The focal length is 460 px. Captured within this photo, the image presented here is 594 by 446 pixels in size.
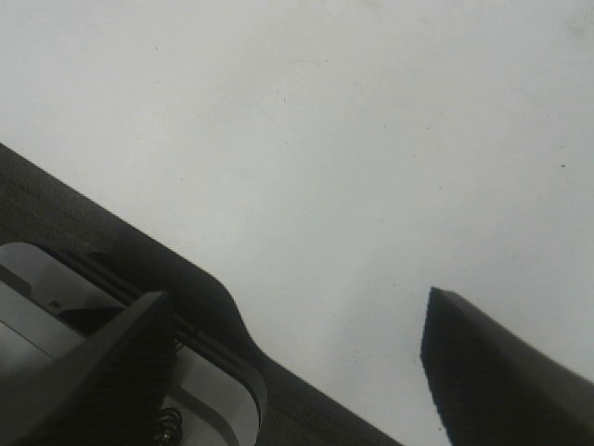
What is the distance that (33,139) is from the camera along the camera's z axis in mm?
332

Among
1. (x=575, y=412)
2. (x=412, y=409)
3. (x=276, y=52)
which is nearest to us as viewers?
(x=575, y=412)

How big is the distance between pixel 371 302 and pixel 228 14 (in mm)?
223

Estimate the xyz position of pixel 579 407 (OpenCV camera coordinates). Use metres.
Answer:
(0.042, 0.030, 0.069)

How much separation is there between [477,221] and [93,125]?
0.272 m

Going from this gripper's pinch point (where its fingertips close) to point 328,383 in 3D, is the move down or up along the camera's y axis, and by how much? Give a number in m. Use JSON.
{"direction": "down", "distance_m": 0.084}

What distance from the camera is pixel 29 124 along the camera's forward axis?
334mm

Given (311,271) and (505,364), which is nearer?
(505,364)

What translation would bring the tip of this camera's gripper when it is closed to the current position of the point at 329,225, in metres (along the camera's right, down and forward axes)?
(0.022, -0.017, 0.192)

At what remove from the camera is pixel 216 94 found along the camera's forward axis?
32.6 cm

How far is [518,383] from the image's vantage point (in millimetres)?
77

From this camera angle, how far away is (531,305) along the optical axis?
299mm

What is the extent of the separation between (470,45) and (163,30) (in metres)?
0.214

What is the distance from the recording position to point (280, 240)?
12.36 inches

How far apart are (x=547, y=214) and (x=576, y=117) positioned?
68 mm

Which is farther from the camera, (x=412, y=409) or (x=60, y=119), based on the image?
(x=60, y=119)

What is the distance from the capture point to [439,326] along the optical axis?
0.109 metres

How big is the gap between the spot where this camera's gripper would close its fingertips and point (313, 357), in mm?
196

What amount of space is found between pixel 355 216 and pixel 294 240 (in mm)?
45

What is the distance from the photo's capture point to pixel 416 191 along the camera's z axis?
31.1 centimetres

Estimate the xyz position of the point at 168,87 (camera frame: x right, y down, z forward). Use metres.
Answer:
(-0.091, -0.083, 0.329)

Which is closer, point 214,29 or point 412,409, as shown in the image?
point 412,409

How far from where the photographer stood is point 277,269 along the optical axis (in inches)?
12.28

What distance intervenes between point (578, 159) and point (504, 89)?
0.216 ft

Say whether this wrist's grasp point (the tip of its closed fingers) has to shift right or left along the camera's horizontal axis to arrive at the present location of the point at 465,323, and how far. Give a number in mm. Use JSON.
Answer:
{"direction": "right", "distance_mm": 35}

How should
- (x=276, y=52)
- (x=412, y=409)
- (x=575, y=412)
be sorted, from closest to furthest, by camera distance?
(x=575, y=412) → (x=412, y=409) → (x=276, y=52)

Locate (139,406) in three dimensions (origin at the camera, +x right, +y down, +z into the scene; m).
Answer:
(-0.033, 0.042, 0.097)
